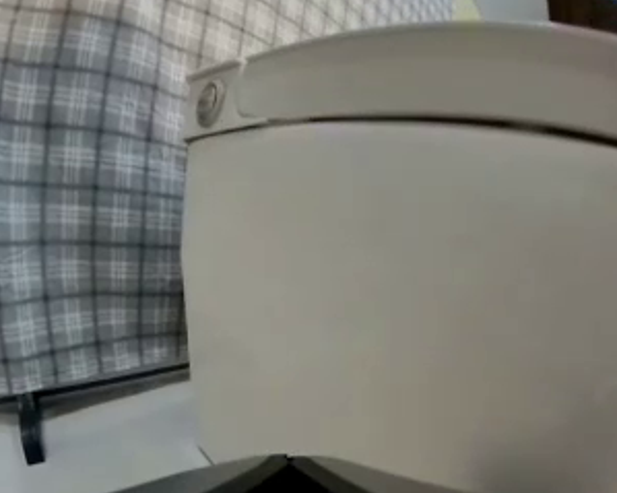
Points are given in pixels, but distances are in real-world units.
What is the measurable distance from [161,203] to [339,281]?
0.34 m

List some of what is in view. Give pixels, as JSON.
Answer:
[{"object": "toilet bowl", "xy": [502, 306]}]

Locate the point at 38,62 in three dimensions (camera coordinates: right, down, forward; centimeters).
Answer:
(-33.5, -26.1, 30.5)

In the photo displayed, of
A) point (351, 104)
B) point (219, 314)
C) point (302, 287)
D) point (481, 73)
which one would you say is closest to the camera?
point (481, 73)

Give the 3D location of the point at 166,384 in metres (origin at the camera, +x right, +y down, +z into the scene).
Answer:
(-0.260, 0.248, 0.492)

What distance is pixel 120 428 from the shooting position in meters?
0.36

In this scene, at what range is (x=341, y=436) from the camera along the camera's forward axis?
0.745ft

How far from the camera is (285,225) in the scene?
25.9cm

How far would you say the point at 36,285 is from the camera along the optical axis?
0.33 m

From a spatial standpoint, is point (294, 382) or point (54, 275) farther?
point (54, 275)

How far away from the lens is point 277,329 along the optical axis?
267 mm

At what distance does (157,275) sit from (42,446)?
305mm

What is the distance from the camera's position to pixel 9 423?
0.911 ft

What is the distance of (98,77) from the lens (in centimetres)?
36.0

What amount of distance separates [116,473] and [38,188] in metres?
0.40

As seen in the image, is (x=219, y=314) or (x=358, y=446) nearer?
(x=358, y=446)

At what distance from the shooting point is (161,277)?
0.46 m

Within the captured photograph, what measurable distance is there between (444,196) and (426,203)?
0.039 ft
